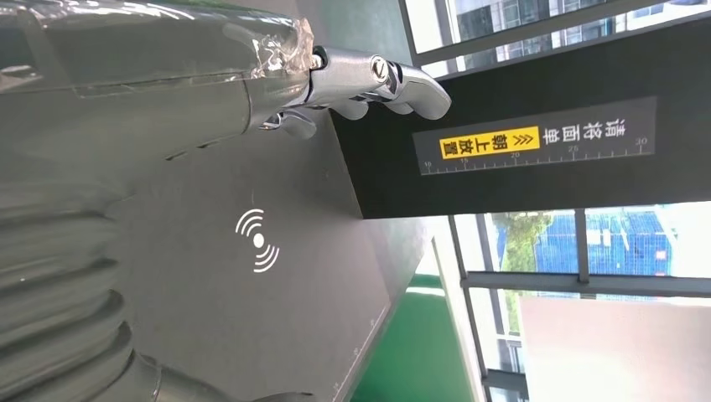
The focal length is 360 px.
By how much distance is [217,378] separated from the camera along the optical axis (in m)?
0.239

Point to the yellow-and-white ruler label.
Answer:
(537, 138)

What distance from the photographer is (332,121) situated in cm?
40.7

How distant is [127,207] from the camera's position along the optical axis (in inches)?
7.64
